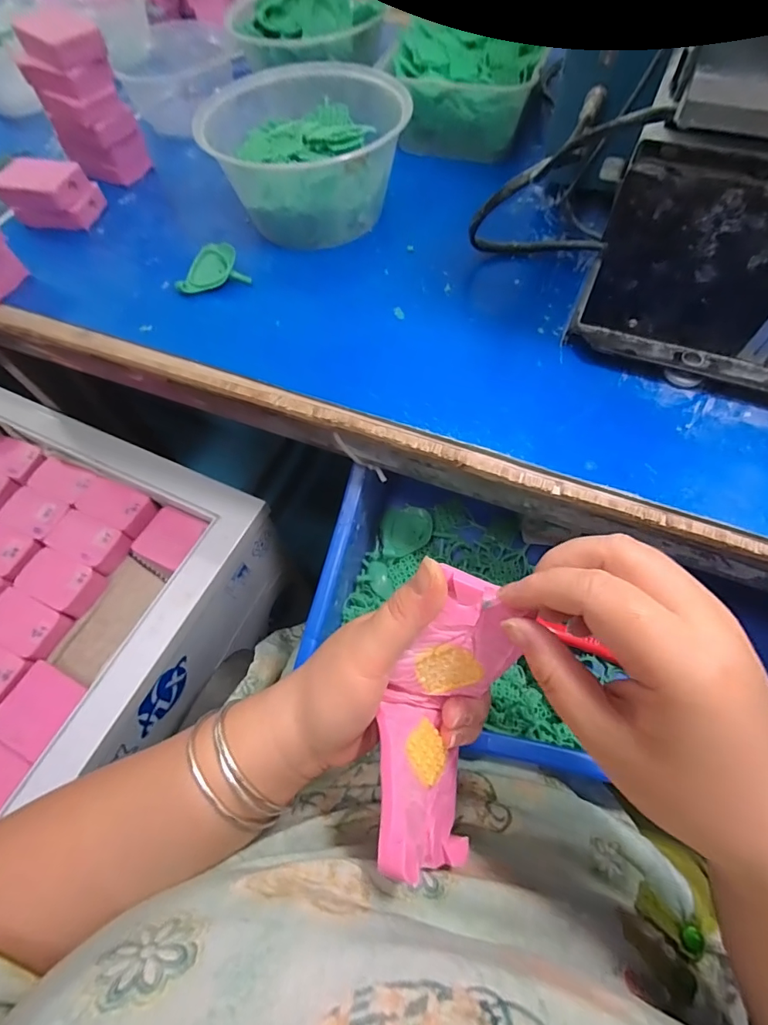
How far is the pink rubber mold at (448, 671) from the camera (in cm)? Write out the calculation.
Edge pixels: (474, 576), (395, 880)
Physical size ~ 14.3 cm
Size in pixels = sqrt((474 - 395)**2 + (880 - 576)**2) = 314 px
Focal length ~ 460 px
Distance = focal length * physical size / size in pixels = 460 * 14.3 / 314 = 20.9 cm
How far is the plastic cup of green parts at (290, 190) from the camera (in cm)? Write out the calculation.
Edge pixels: (192, 124), (407, 124)
Physical size ~ 18.5 cm
Size in pixels = 407 - 192 = 215 px
Distance = focal length * physical size / size in pixels = 460 * 18.5 / 215 = 39.6 cm
